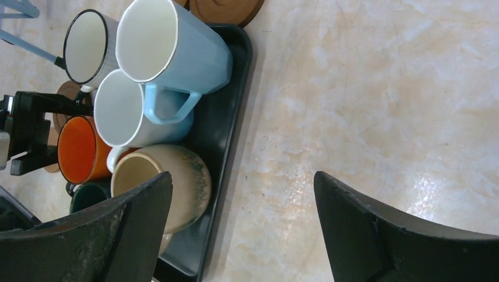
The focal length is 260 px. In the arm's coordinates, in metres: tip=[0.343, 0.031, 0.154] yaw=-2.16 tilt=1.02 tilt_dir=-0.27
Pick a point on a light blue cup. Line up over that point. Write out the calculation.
Light blue cup: pixel (173, 56)
Spot straight below the gripper: (303, 171)
Error right in the picture ≈ -0.084 m
Error up in the picture ≈ 0.101 m
Picture right, in the arm's axes = (cos(yaw), sin(yaw)) = (cos(-2.16), sin(-2.16)) = (-0.556, -0.831)
Picture up, in the arm's axes = (-sin(yaw), cos(yaw)) = (0.831, -0.556)
Move = error right × picture right + error up × picture up = -0.084 × (-0.556, -0.831) + 0.101 × (0.831, -0.556) = (0.131, 0.014) m
Goal = tip + move = (0.343, 0.031) + (0.131, 0.014) = (0.474, 0.045) m
Distance to move = √(0.131² + 0.014²) = 0.132 m
Lined up to begin with (within 0.02 m)? 0.132 ≥ 0.02, so no
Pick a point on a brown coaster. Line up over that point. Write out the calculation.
Brown coaster: pixel (236, 12)
Spot straight below the gripper: (303, 171)
Error right in the picture ≈ -0.078 m
Error up in the picture ≈ 0.193 m
Picture right, in the arm's axes = (cos(yaw), sin(yaw)) = (cos(-2.16), sin(-2.16)) = (-0.556, -0.831)
Picture up, in the arm's axes = (-sin(yaw), cos(yaw)) = (0.831, -0.556)
Move = error right × picture right + error up × picture up = -0.078 × (-0.556, -0.831) + 0.193 × (0.831, -0.556) = (0.204, -0.042) m
Goal = tip + move = (0.343, 0.031) + (0.204, -0.042) = (0.547, -0.011) m
Distance to move = √(0.204² + (-0.042)²) = 0.208 m
Lined up to begin with (within 0.02 m)? 0.208 ≥ 0.02, so no
